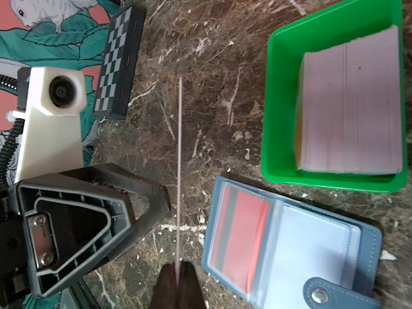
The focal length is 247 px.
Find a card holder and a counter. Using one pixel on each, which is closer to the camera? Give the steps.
Card holder: at (317, 249), depth ≈ 20.2 cm
Counter: at (206, 20), depth ≈ 38.9 cm
Depths: 20.2 < 38.9
Closer: card holder
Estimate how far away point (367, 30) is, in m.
0.187
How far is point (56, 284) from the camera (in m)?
0.135
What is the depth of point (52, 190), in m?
0.142
